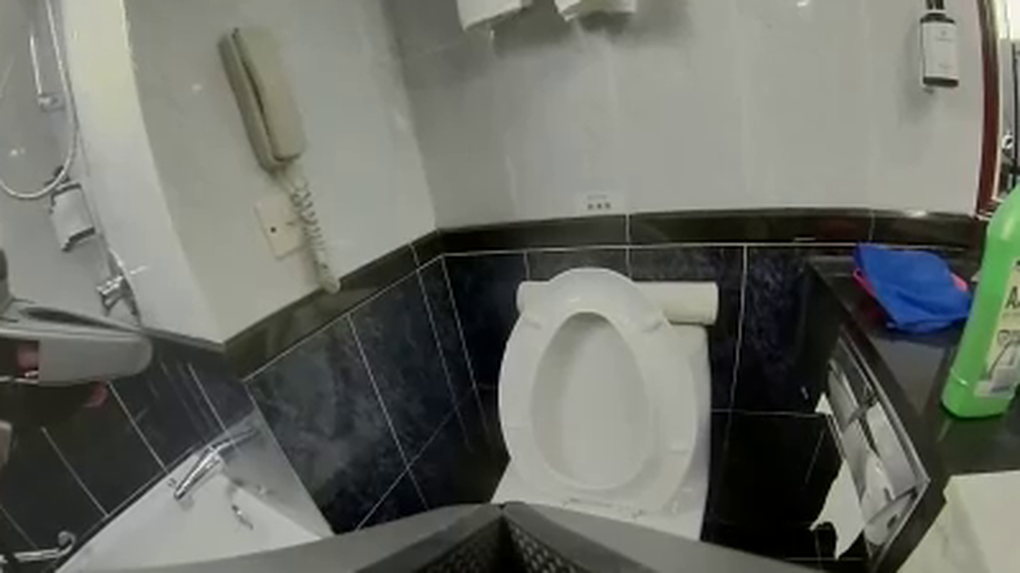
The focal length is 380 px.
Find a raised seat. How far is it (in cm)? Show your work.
Position in the image: (607, 387)
Opposite edges: (499, 391), (696, 391)
Span in the image = 696 - 499 = 197 px
Actual span: about 34.2 cm
Depth = focal length * actual span / span in the image = 380 * 34.2 / 197 = 66.0 cm
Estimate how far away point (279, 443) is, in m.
0.562
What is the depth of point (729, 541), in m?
0.997
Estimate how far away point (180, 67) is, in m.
0.390
